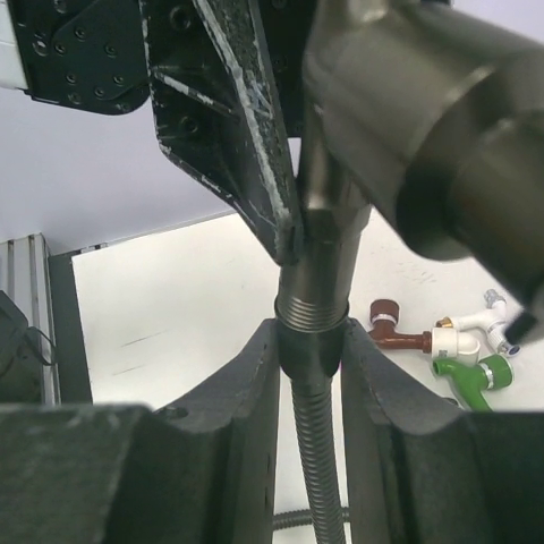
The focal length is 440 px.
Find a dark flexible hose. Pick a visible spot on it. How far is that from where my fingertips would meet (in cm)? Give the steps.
Where the fingertips would meet: at (312, 329), depth: about 14.9 cm
Dark flexible hose: at (313, 408), depth: about 13.9 cm
Ahead = object depth - fingertip depth = 13.9 - 14.9 = -1.0 cm
Right of the fingertips: about 0.0 cm
Down from the fingertips: about 2.4 cm
Straight-line distance = sqrt(ahead^2 + right^2 + down^2) = sqrt((-1.0)^2 + 0.0^2 + 2.4^2) = 2.6 cm
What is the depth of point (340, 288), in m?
0.12
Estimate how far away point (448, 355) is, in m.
0.52
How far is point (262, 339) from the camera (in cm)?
12.2
